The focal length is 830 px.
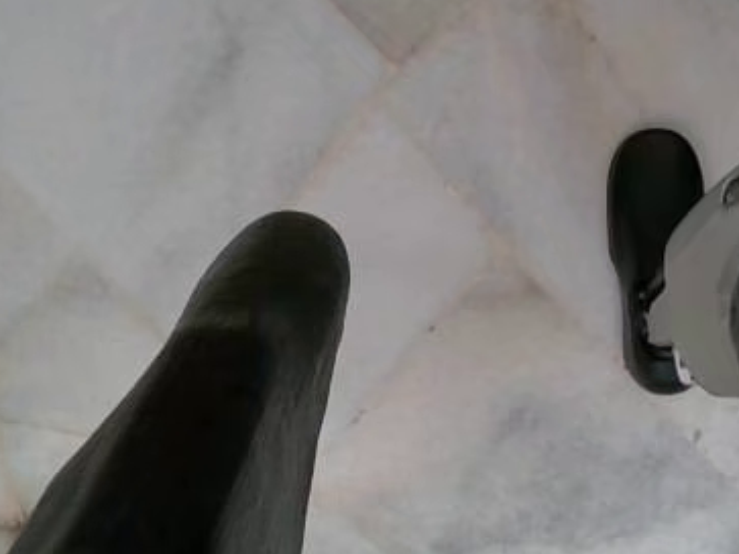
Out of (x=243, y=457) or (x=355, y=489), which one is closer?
(x=243, y=457)

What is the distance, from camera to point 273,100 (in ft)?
2.053

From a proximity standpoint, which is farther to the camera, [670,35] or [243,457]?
[670,35]

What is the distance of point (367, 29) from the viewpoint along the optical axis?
599 millimetres

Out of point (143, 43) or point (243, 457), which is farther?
point (143, 43)

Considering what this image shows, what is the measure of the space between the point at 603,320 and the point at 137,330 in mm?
365

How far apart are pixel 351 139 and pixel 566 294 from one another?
0.197 meters

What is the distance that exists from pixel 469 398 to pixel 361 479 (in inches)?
4.36

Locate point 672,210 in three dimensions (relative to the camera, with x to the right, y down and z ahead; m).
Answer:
(0.216, -0.047, 0.565)

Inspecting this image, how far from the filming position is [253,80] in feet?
2.054

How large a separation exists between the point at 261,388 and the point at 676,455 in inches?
23.27

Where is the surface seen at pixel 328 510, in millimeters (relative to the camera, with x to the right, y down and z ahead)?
(-31, 186, 677)

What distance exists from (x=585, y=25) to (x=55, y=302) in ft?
1.523

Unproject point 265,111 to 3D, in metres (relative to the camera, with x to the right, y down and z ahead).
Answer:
(-0.076, -0.124, 0.628)

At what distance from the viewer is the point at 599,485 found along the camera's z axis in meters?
0.621

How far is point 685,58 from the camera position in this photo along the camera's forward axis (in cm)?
55.3

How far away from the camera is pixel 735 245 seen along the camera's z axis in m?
0.279

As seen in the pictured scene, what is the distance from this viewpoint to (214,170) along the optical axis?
646 millimetres

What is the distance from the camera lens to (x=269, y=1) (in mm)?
611

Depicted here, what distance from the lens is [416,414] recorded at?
2.121ft

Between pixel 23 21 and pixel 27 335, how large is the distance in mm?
246
